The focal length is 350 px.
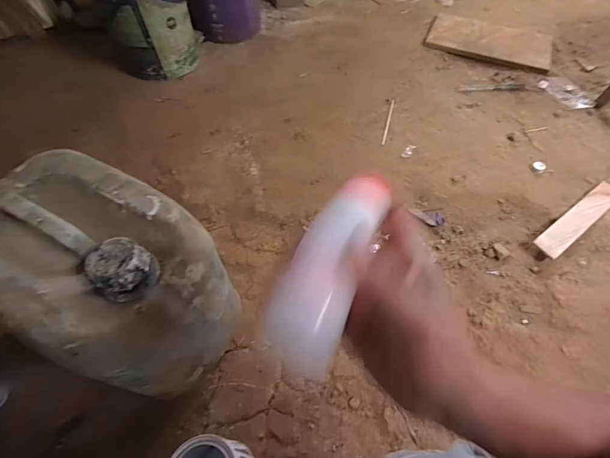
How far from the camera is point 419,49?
1442 mm

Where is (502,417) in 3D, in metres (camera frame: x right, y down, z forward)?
(0.117, 0.111, 0.196)

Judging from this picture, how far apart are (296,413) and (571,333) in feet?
2.018

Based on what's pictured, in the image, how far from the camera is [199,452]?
0.634 metres

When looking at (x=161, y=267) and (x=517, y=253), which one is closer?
(x=161, y=267)

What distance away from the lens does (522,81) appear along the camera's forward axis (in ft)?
4.308

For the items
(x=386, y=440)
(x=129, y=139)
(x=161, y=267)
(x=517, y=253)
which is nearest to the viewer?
(x=161, y=267)

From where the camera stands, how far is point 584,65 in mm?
1389

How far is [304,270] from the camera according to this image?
0.184 m

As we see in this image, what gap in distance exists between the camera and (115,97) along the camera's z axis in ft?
4.507

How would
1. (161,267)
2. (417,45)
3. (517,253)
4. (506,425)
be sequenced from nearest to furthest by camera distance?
1. (506,425)
2. (161,267)
3. (517,253)
4. (417,45)

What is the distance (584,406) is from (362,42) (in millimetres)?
1605

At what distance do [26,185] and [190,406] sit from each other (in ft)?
1.639

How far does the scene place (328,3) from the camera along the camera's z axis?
1.716 m

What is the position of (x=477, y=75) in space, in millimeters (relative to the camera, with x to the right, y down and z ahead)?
(695, -618, 1343)

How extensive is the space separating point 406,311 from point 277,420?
61.1 cm

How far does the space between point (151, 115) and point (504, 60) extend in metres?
1.417

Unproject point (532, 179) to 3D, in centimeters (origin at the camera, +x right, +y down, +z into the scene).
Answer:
(68.4, -14.8, 99.2)

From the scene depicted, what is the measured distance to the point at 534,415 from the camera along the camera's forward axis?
0.206m

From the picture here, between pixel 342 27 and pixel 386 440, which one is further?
pixel 342 27

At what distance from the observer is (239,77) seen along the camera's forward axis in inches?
54.09

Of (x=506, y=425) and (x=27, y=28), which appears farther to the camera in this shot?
(x=27, y=28)

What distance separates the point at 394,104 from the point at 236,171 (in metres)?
0.620
